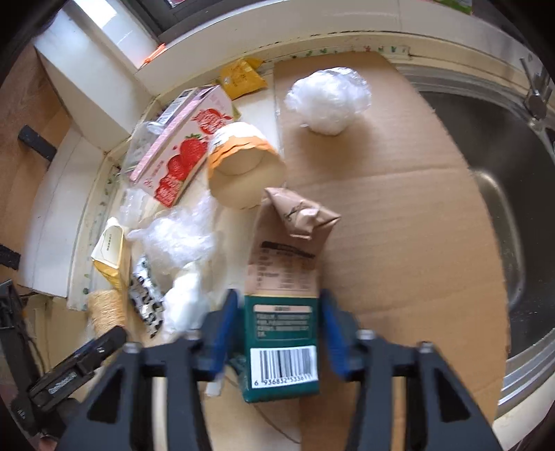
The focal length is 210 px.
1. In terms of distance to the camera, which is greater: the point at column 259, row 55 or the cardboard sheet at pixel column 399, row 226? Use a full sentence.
Comparing the cardboard sheet at pixel column 399, row 226 and the point at column 259, row 55, the more distant object is the point at column 259, row 55.
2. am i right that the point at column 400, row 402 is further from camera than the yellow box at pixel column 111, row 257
No
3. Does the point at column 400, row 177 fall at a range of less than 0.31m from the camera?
Yes
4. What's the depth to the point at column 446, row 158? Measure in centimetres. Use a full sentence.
The estimated depth of the point at column 446, row 158 from the camera is 12cm.
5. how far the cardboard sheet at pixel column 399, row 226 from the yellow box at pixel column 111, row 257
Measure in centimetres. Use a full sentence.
The distance from the cardboard sheet at pixel column 399, row 226 to the yellow box at pixel column 111, row 257 is 27cm.
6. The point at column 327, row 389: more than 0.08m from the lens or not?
Yes
